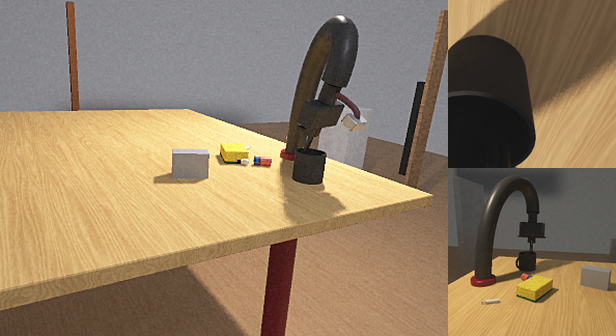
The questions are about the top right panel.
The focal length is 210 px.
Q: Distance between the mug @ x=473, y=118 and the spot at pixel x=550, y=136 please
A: Estimated: 10.0 centimetres.
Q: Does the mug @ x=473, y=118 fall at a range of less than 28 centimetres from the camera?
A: Yes.
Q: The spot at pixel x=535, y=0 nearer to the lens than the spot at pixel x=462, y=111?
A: Yes.
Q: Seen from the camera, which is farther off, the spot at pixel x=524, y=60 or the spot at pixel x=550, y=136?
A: It would be the spot at pixel x=550, y=136.
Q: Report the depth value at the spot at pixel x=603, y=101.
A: Looks like 22.6 centimetres.
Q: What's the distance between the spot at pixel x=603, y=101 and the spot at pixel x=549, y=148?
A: I'd say 8.8 centimetres.
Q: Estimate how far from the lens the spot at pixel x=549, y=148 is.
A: Depth: 26.4 centimetres.
